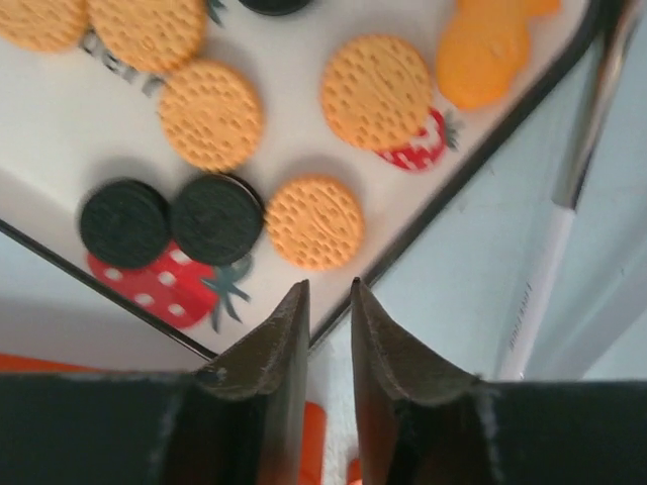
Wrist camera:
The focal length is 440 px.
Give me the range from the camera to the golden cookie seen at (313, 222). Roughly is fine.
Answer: ~21 centimetres
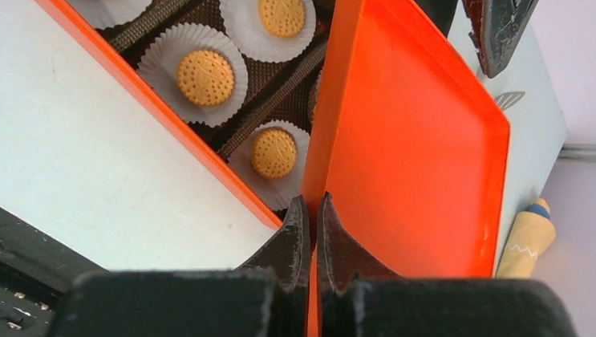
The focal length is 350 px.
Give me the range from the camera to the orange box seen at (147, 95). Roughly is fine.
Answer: ~24 centimetres
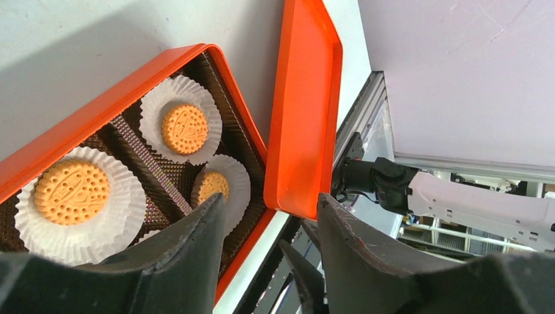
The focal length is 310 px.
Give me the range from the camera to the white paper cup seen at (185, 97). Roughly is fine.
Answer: ~29 centimetres
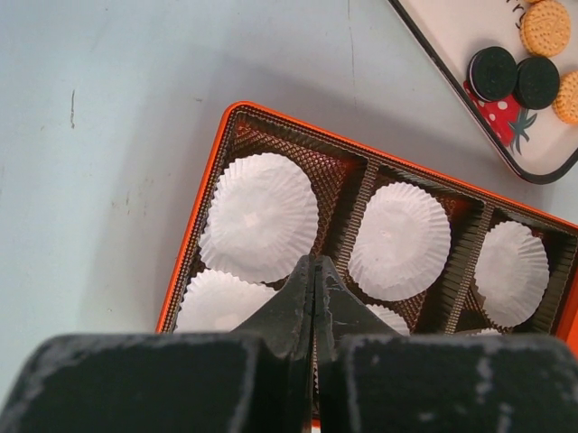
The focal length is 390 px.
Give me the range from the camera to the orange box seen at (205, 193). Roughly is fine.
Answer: ~26 centimetres
